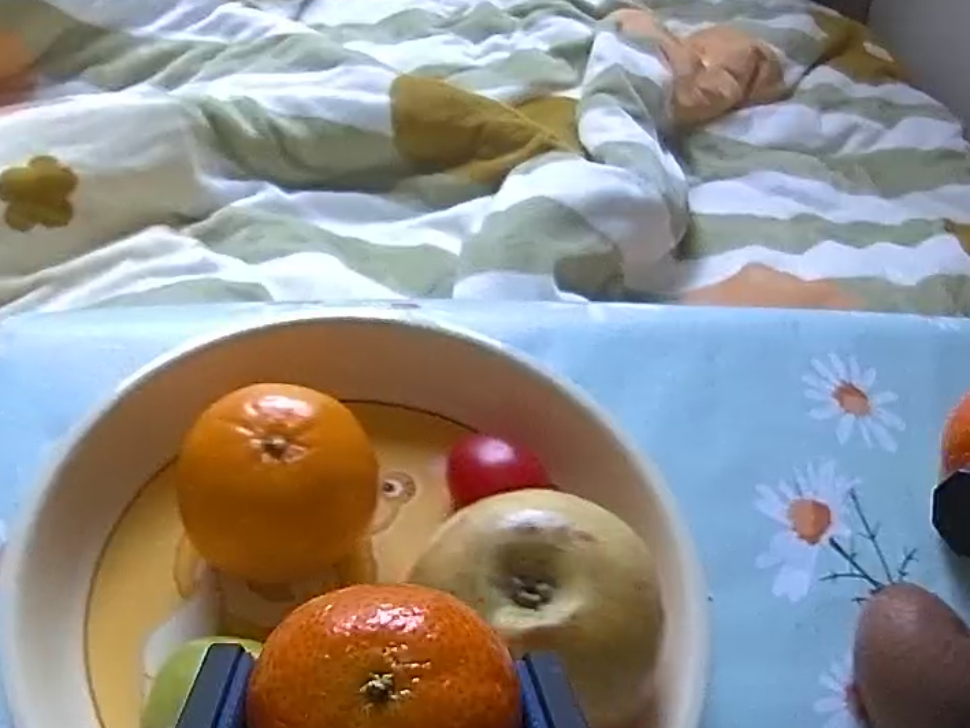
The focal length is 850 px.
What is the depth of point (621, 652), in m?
0.193
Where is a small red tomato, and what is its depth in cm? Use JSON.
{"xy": [478, 467], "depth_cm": 26.1}
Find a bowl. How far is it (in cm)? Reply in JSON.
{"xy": [90, 565], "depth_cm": 24.9}
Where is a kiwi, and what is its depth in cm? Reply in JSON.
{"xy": [926, 683], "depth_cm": 22.3}
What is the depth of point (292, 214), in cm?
64.9
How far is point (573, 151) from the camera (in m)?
0.676
